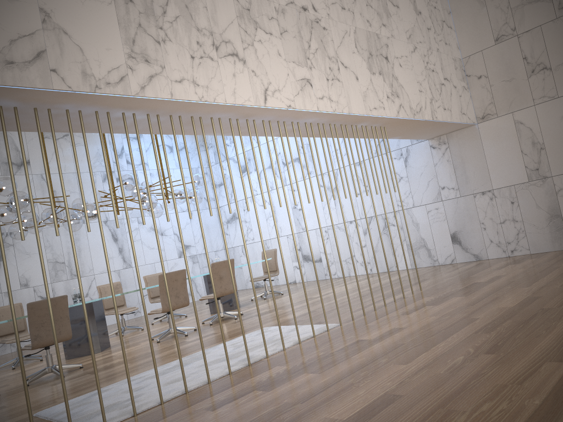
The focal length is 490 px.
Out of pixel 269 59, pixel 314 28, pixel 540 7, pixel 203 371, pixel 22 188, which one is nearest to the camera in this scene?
pixel 203 371

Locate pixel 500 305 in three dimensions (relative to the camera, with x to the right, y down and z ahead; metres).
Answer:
(2.25, 0.97, 5.00)

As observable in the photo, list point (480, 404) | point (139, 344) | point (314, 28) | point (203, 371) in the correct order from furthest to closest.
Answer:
point (139, 344), point (314, 28), point (203, 371), point (480, 404)

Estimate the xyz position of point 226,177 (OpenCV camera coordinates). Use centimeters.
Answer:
(-160, -96, 1410)

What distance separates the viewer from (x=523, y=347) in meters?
3.47

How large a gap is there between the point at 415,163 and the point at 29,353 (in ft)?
27.7

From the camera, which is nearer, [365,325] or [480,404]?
[480,404]

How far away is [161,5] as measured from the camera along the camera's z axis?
437cm

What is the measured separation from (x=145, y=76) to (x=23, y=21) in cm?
96

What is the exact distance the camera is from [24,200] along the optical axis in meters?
7.13

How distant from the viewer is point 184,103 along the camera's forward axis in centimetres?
442

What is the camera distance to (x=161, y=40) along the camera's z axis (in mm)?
4290

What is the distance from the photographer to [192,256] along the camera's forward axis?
1362cm

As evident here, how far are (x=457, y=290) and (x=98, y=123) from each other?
15.9ft

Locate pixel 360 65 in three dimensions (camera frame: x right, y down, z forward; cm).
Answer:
(106, -195, 653)

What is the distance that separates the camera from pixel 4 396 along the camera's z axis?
5.58m

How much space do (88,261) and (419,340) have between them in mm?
9310

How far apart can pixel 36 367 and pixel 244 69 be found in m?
5.56

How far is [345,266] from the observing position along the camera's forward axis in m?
11.4

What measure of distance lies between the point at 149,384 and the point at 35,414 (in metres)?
1.04

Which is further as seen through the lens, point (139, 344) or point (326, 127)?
point (139, 344)

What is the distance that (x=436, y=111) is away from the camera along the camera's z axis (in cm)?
788

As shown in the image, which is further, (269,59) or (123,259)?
(123,259)
